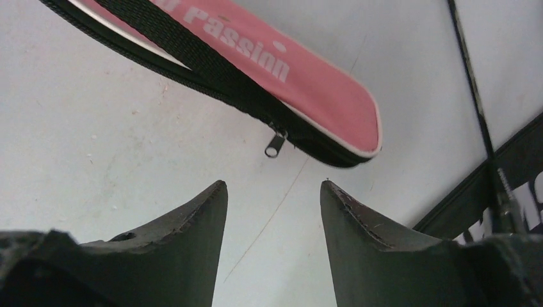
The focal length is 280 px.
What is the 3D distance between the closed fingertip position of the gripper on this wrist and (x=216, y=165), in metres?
0.085

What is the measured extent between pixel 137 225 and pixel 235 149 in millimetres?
93

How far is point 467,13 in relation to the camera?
0.308 metres

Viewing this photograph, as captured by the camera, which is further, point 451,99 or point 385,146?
point 451,99

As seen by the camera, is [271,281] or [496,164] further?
[496,164]

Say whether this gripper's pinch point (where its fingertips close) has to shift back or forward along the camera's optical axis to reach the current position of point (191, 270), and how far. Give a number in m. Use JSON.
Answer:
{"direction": "back", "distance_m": 0.062}

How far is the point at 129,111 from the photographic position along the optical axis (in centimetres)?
20.9

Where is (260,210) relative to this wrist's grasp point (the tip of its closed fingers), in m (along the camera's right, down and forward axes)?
(-0.010, 0.028, 0.077)

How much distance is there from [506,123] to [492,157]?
53 mm

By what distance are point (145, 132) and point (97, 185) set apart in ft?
0.165

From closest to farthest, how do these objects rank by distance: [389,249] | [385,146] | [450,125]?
1. [389,249]
2. [385,146]
3. [450,125]

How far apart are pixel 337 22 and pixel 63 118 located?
0.245m

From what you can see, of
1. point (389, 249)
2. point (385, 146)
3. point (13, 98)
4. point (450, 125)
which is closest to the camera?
point (389, 249)

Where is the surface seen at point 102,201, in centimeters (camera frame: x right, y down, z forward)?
(-12.4, 3.5, 19.7)

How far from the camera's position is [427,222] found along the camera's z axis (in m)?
0.256

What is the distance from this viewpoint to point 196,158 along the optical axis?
0.714ft

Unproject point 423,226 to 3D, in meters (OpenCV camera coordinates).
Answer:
(0.139, 0.068, 0.255)

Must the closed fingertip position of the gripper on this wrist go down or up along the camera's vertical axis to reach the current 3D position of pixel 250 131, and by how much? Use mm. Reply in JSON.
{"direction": "up", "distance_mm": 37}

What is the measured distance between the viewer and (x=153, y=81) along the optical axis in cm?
21.5

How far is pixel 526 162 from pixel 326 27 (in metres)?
0.268

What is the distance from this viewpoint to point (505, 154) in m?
0.296

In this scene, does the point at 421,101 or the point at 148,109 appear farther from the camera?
the point at 421,101

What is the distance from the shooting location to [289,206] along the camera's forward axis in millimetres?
233

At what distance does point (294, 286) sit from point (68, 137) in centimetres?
20.7

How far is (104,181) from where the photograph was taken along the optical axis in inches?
7.84

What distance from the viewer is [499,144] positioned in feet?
0.983

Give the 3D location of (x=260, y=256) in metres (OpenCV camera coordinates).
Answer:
(-0.011, 0.083, 0.223)
